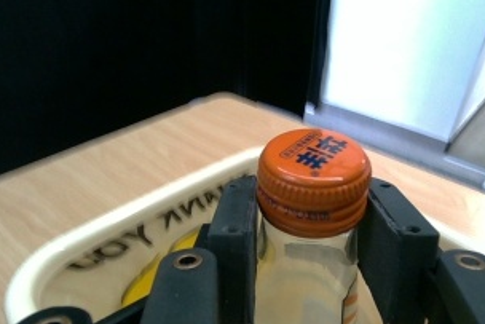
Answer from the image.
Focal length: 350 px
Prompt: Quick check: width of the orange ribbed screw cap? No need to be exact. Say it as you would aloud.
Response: three centimetres

